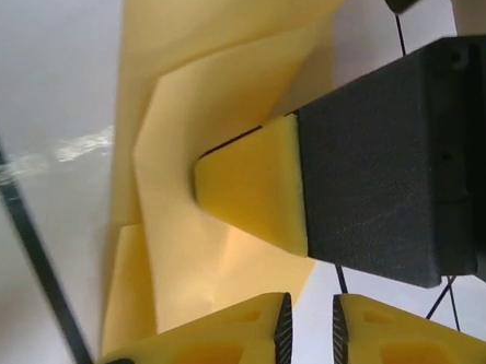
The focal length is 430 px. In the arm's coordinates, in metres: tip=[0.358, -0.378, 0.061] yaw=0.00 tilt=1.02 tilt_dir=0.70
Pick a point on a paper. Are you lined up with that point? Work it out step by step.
Paper: pixel (205, 54)
Spot straight below the gripper: (177, 286)
Offset right in the picture ≈ 0.006 m
Offset up in the picture ≈ 0.071 m
Picture right, in the arm's axes = (cos(yaw), sin(yaw)) = (cos(0.00), sin(0.00)) = (1.000, 0.000)
Picture up, in the arm's axes = (-sin(yaw), cos(yaw)) = (0.000, 1.000)
Move = offset right × picture right + offset up × picture up = 0.006 × (1.000, 0.000) + 0.071 × (0.000, 1.000) = (0.006, 0.071) m
New position = tip + move = (0.358, -0.378) + (0.006, 0.071) = (0.364, -0.307) m
Distance to move = √(0.006² + 0.071²) = 0.071 m
Lined up (within 0.02 m)? 0.071 ≥ 0.02, so no
